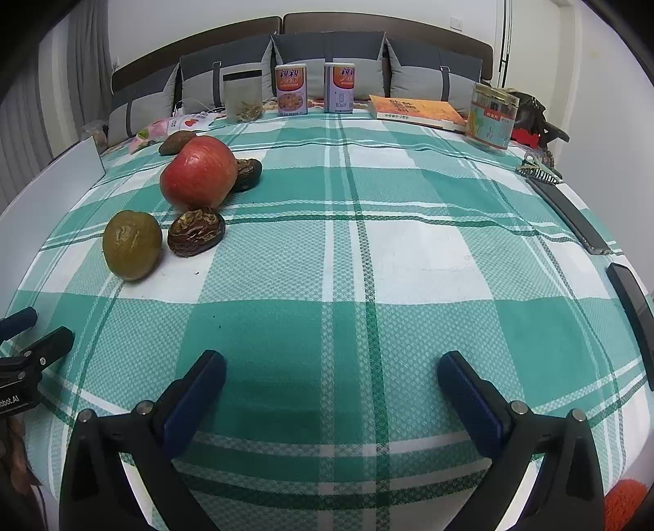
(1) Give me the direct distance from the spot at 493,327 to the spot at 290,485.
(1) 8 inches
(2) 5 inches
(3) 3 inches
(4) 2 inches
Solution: 2
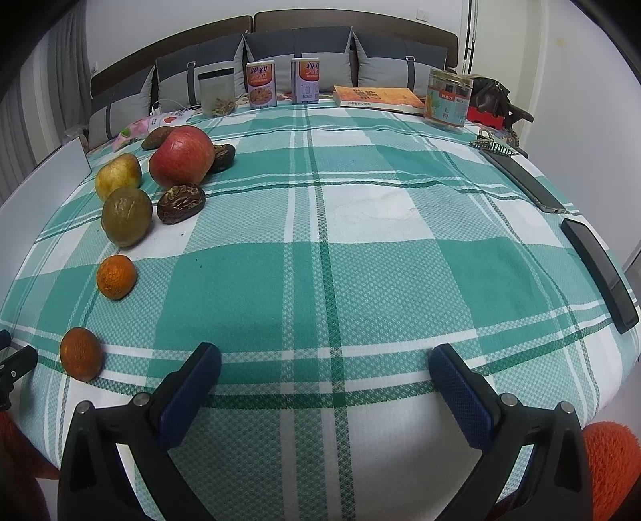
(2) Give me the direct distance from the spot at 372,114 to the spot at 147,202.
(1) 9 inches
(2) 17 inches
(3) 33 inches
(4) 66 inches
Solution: 2
